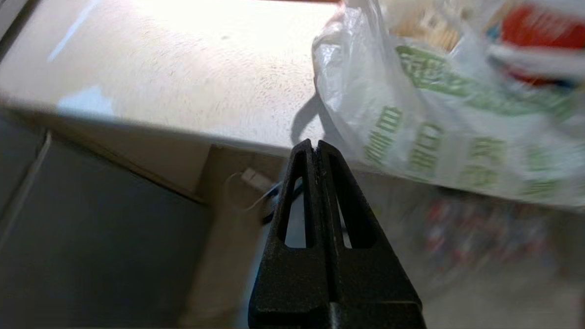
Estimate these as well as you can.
From where the camera stands, is the spot at (x=31, y=289) or the spot at (x=534, y=61) closer? It's the spot at (x=534, y=61).
From where the camera stands, is the spot at (x=237, y=246) or the spot at (x=302, y=27) closer? It's the spot at (x=302, y=27).
